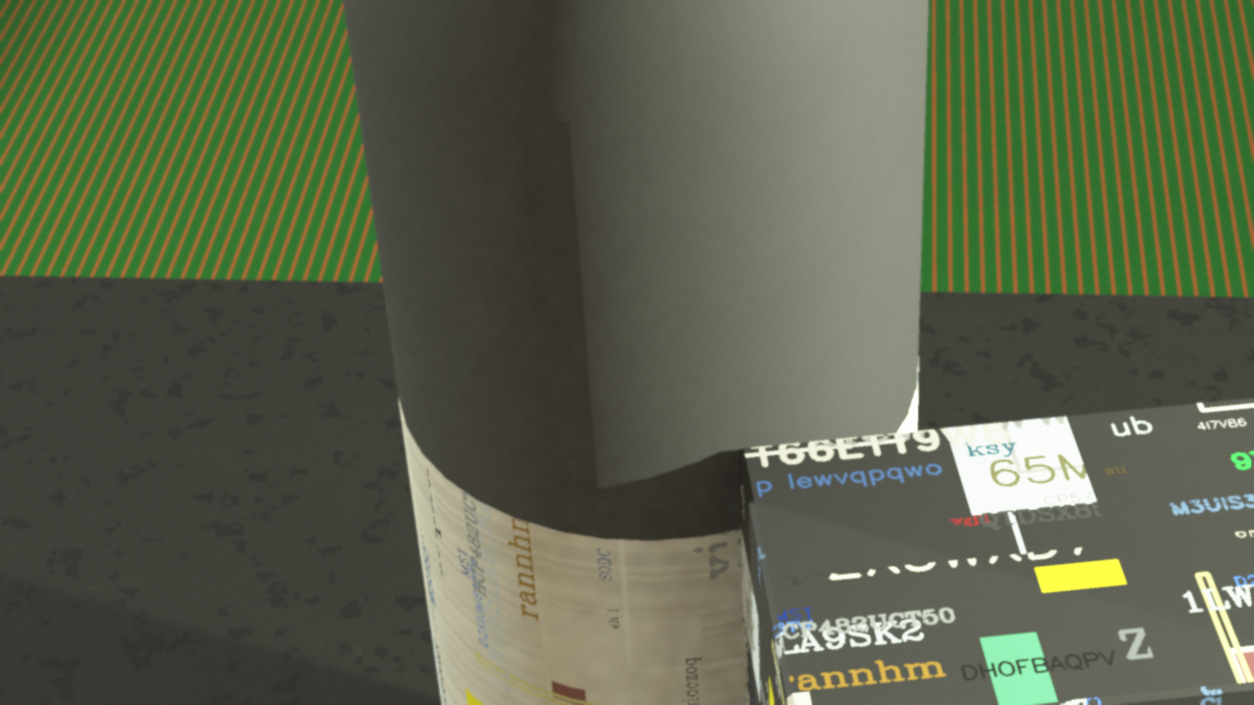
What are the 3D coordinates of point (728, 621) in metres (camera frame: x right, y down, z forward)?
(0.016, 0.043, 0.393)

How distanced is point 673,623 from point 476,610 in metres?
0.037

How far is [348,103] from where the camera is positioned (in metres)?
2.250

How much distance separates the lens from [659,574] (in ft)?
1.263

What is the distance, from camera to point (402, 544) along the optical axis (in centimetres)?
61.2

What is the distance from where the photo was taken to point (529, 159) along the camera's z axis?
340 mm

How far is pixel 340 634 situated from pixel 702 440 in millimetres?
240

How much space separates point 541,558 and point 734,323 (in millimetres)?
57

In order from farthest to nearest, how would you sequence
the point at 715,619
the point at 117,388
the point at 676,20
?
1. the point at 117,388
2. the point at 715,619
3. the point at 676,20

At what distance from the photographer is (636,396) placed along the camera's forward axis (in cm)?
36.3

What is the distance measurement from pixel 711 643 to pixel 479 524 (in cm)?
4.2

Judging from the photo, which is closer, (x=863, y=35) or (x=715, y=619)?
(x=863, y=35)

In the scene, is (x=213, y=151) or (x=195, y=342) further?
(x=213, y=151)

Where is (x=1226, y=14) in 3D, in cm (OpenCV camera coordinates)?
(56.1, -31.7, 229.3)

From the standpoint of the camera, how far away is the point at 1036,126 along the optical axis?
216.1 centimetres

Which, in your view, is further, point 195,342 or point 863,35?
point 195,342

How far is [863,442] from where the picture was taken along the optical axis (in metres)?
0.369

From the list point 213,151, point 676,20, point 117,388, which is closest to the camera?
point 676,20

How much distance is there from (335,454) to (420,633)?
7.2cm

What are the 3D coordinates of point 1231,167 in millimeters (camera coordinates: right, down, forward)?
(518, -158, 2096)

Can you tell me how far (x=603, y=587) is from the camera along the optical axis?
1.274 ft

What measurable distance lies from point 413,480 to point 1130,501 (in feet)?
0.403

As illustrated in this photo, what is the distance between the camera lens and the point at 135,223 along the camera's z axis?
2115 millimetres
